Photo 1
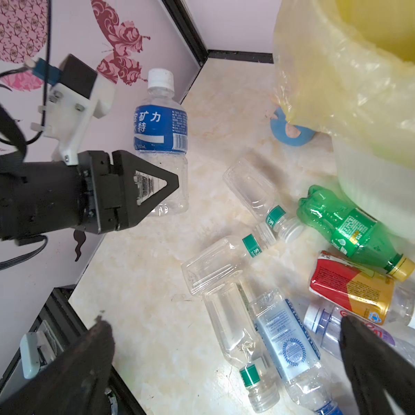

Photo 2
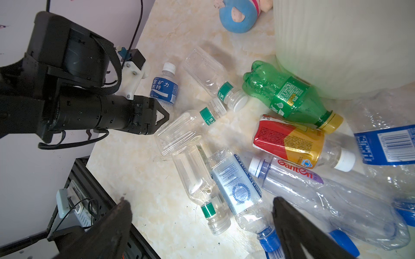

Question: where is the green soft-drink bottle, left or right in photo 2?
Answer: right

